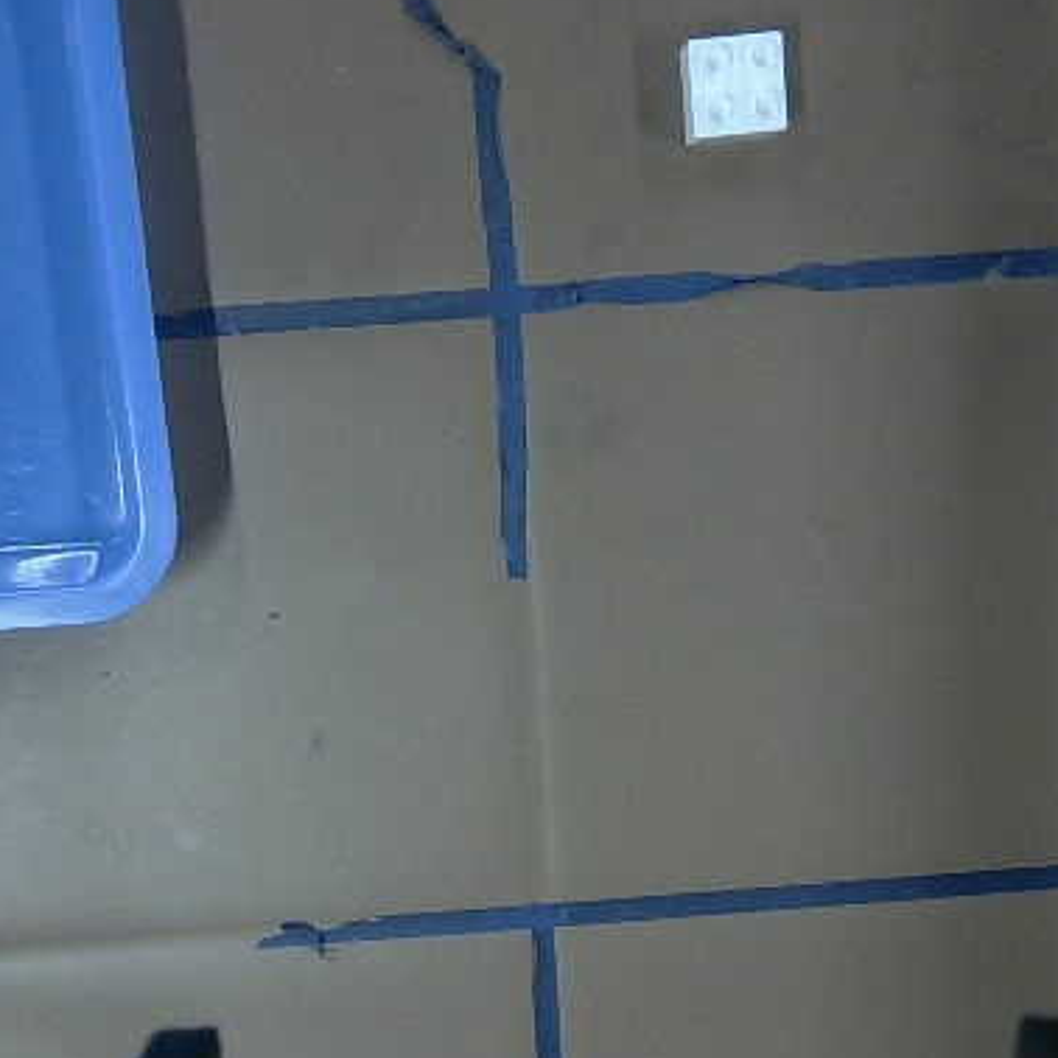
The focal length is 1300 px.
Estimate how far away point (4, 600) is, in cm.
45.1
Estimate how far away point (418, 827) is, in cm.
50.8
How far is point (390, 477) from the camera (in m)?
0.478
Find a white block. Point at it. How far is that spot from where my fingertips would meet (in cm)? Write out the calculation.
Where the fingertips would meet: at (610, 1050), depth ≈ 16.0 cm
White block: at (737, 90), depth ≈ 43.3 cm
Forward = object depth − fingertip depth = 43.3 − 16.0 = 27.3 cm
Right of the fingertips ≈ 6.2 cm
Down from the fingertips ≈ -22.1 cm
Distance = √(forward² + right² + down²) = √(27.3² + 6.2² + (-22.1)²) = 35.7 cm
